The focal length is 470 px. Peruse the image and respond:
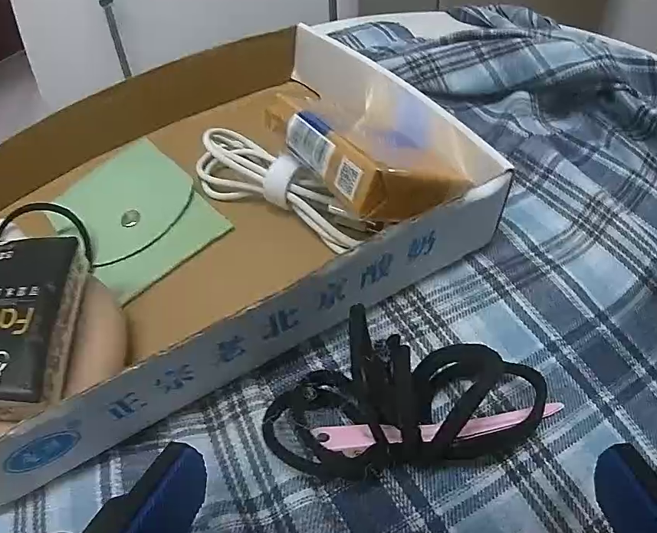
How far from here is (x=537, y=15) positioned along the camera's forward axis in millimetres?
347

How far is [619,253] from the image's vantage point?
0.18m

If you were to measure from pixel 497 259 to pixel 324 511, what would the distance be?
0.12 m

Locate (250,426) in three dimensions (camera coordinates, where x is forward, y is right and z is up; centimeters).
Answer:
(14.4, -2.6, -5.1)

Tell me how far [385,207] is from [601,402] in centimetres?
10.3

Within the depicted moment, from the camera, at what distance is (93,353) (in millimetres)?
147

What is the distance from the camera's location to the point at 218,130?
22.1 centimetres

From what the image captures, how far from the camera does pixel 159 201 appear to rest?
213 millimetres

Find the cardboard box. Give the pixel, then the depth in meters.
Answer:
[279, 322], 0.145 meters

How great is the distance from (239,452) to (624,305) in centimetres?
15.9

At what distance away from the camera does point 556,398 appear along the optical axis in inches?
5.61

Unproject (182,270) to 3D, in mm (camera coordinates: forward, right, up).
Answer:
(192, -61, -1)

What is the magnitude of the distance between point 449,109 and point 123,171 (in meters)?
0.19

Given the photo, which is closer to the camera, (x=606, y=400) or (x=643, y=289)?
(x=606, y=400)

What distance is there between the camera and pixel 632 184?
210 mm

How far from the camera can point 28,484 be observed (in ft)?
0.41

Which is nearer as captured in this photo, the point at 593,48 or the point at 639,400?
the point at 639,400

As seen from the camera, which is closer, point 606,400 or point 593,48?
point 606,400
